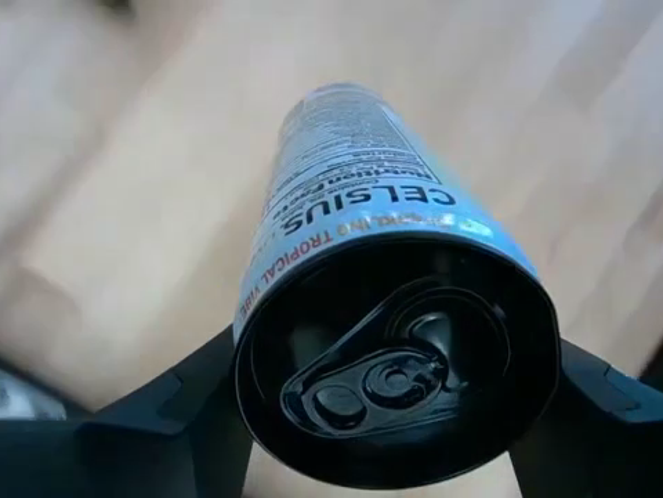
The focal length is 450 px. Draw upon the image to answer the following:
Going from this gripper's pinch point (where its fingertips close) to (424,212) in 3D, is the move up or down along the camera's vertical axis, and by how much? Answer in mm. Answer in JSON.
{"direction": "up", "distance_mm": 26}

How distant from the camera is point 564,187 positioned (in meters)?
0.37

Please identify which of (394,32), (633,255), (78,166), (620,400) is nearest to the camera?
(620,400)

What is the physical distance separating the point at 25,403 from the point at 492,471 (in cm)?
35.9

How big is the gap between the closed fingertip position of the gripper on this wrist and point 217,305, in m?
0.23

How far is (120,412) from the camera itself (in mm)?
59

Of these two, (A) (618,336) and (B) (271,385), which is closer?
(B) (271,385)

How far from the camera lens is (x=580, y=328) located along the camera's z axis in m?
0.39

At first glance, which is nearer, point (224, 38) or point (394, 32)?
point (224, 38)

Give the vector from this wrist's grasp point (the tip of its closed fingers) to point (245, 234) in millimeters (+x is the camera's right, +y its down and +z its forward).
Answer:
(-70, -31, 212)

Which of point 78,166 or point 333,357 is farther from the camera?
point 78,166

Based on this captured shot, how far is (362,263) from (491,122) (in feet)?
1.06

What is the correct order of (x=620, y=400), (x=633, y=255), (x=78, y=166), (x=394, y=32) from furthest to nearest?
1. (x=633, y=255)
2. (x=394, y=32)
3. (x=78, y=166)
4. (x=620, y=400)

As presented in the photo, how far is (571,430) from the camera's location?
0.215ft

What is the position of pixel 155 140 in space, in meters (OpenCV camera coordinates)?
(-0.121, -0.074, 0.303)

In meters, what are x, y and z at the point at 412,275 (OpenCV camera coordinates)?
(0.012, 0.004, 0.068)

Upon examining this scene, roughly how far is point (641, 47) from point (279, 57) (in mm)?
302

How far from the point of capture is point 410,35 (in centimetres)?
33.3

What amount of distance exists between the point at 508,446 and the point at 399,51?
31.3 cm

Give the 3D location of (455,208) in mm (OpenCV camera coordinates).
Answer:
(20, -7, 73)

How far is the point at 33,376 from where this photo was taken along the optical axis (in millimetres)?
300

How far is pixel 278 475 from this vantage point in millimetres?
342

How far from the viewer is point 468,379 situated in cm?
7.4

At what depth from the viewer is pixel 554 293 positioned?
1.237 ft

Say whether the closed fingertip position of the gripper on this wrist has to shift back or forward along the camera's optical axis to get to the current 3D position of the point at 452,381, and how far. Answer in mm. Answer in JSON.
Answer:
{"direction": "back", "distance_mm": 36}

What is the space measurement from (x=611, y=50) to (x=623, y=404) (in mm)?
404

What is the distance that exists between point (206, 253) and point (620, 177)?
1.135 ft
